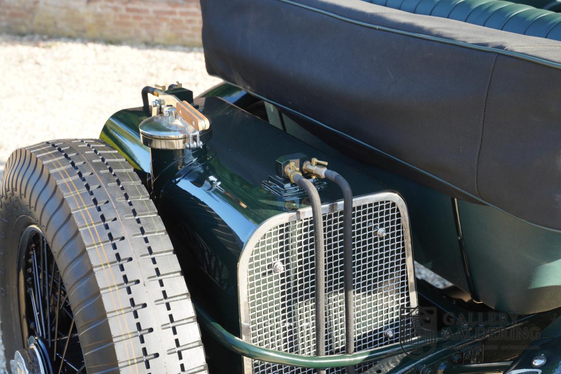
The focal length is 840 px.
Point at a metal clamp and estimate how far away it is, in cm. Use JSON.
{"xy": [171, 122], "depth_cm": 180.8}
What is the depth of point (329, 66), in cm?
178.7
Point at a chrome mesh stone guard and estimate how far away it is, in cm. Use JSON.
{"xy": [295, 281], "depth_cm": 164.9}
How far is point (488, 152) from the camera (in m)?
1.52
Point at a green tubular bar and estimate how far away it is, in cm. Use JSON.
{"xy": [288, 356], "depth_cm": 159.9}
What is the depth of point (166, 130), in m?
1.79
